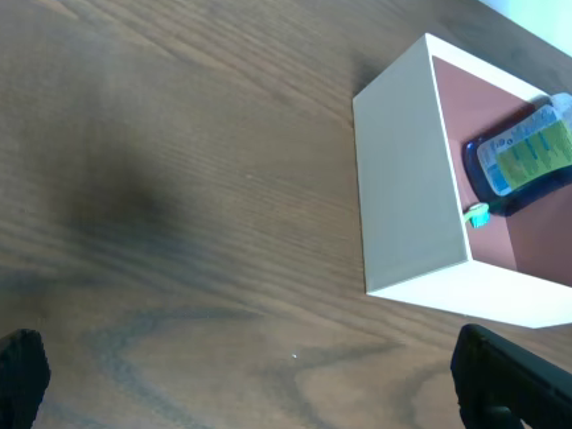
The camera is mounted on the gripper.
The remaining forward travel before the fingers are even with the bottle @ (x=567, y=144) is 263 millimetres.
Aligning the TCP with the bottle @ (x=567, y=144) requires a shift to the right.
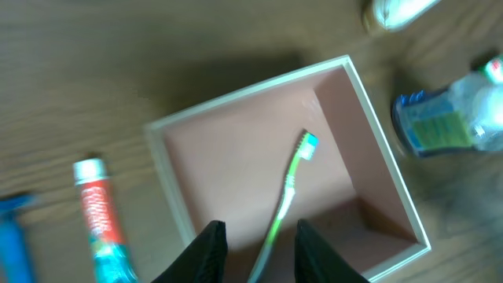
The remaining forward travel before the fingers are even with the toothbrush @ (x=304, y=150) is 202 millimetres.
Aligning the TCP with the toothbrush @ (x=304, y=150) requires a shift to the right.
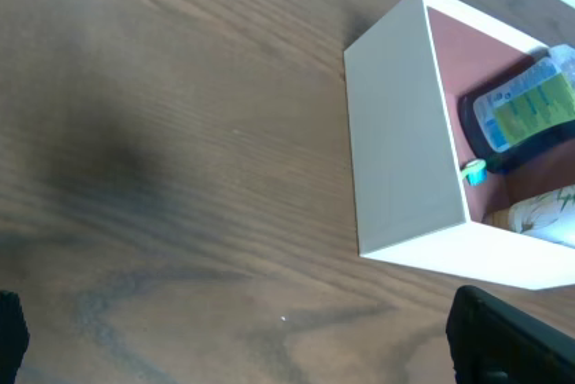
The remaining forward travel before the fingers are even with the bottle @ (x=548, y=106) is 269 millimetres.
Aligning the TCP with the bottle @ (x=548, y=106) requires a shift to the right.
